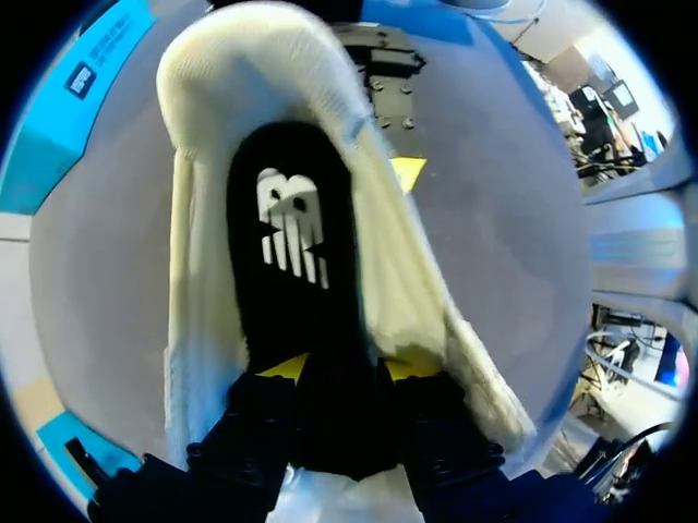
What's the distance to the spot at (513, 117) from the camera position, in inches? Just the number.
6.2
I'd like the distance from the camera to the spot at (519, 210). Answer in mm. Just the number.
157
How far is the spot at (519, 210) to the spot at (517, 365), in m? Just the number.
0.143
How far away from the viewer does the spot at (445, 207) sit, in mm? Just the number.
150
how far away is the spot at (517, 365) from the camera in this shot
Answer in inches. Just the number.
6.3
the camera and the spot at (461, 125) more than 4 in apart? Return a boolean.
true
